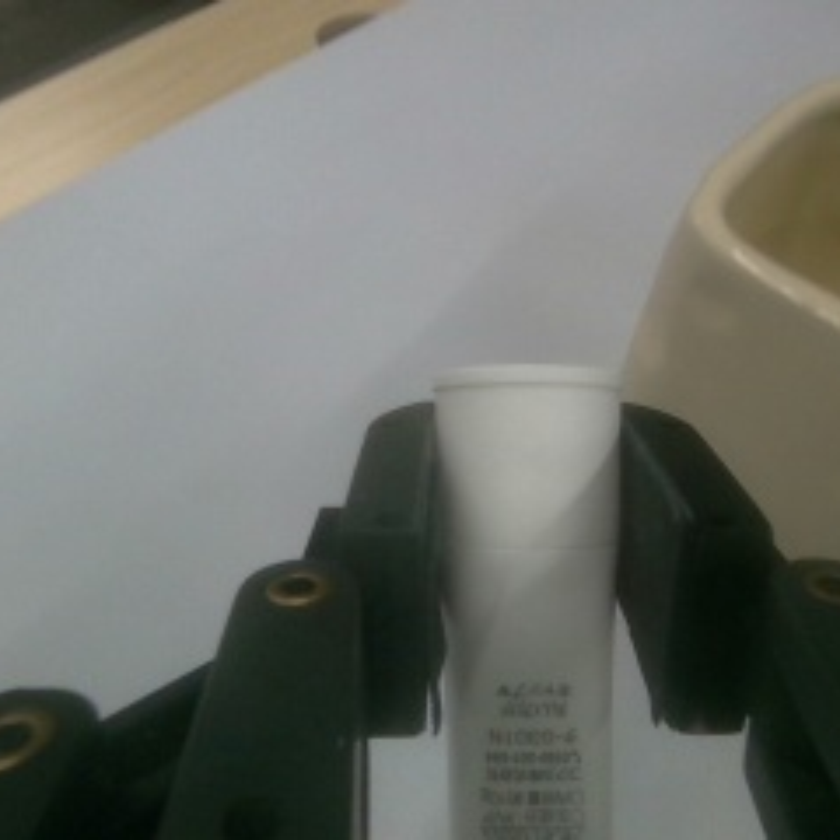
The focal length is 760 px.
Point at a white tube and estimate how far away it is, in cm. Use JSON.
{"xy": [526, 579], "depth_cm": 8.1}
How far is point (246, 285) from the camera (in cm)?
27.6
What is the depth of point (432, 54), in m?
0.37
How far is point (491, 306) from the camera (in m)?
0.28
